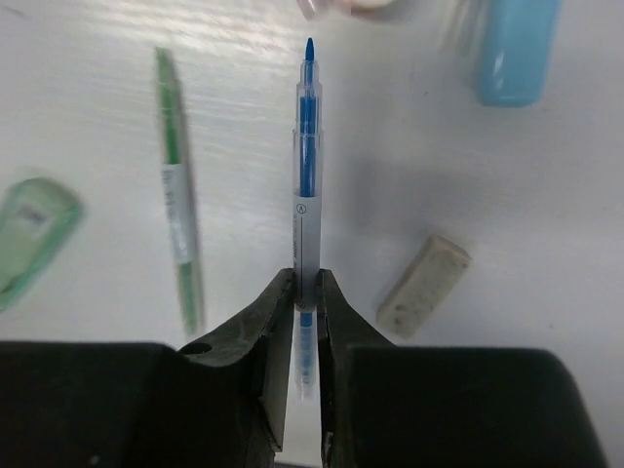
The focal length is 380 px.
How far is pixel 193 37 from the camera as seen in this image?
15.1cm

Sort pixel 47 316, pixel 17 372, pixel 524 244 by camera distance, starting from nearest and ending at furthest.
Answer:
pixel 17 372
pixel 524 244
pixel 47 316

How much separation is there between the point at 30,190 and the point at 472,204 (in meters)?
0.199

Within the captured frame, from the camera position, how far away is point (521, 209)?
0.176 meters

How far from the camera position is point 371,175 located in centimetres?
17.2

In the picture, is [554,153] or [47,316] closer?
[554,153]

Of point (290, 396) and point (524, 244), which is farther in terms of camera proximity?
point (290, 396)

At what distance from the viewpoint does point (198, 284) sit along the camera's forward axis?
19.6 centimetres

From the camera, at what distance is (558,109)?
15.8 cm

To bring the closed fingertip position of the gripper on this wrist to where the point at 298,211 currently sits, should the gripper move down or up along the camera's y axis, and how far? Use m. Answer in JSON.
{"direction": "up", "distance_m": 0.026}

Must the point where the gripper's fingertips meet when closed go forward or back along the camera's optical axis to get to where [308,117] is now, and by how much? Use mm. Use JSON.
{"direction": "back", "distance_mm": 30}

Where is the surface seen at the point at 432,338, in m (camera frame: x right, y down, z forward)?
(0.060, 0.058, 0.206)

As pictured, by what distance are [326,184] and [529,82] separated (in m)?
0.089

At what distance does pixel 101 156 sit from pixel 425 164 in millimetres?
145

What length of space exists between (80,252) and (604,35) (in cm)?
25.1

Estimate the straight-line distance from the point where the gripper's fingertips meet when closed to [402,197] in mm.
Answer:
61

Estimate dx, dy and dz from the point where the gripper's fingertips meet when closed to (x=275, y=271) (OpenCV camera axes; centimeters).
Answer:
(-1.7, 0.1, 4.3)

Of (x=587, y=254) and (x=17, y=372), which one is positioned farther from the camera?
(x=587, y=254)

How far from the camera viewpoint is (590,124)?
16.0cm

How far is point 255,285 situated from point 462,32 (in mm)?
145

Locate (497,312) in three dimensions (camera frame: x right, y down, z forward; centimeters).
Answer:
(9.2, 4.2, 19.8)

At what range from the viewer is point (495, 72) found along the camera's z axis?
0.460 ft

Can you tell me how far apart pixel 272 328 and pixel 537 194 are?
14.3 cm

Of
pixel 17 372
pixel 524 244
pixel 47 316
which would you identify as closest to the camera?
pixel 17 372

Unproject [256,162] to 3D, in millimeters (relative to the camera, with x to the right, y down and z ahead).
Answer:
(-28, -31, 170)

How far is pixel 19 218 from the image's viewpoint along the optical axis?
170 mm

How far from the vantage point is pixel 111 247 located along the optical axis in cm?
18.9
